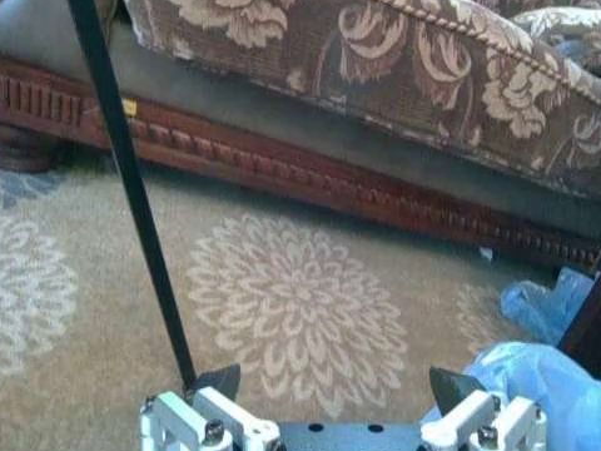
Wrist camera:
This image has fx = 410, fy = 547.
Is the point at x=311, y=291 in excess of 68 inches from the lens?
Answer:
No
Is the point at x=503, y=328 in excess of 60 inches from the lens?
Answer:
No
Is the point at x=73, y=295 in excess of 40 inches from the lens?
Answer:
No
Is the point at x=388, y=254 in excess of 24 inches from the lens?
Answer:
Yes
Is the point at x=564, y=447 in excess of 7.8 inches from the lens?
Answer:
Yes
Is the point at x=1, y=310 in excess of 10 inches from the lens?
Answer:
Yes
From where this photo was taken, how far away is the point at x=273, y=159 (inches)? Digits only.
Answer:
33.4
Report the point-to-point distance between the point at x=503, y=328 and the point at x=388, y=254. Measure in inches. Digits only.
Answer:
12.3
